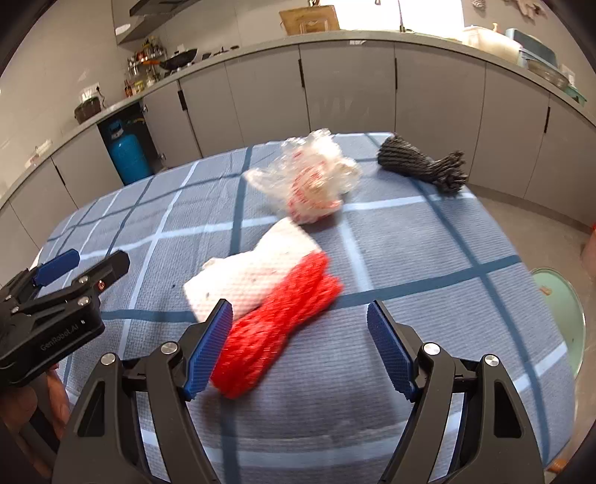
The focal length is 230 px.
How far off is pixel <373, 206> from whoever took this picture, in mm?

Approx. 225 millimeters.

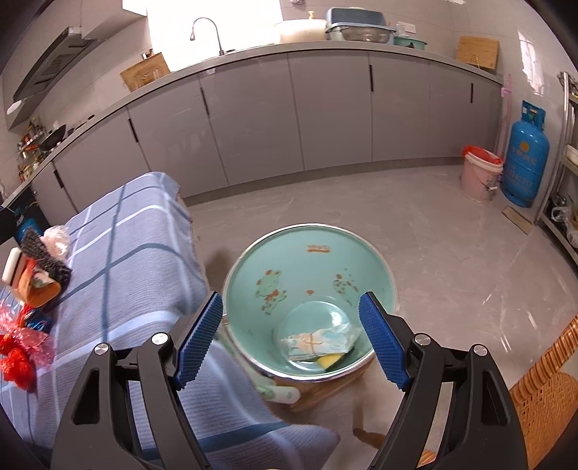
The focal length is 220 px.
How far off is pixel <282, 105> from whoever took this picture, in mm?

Approx. 927 millimeters.

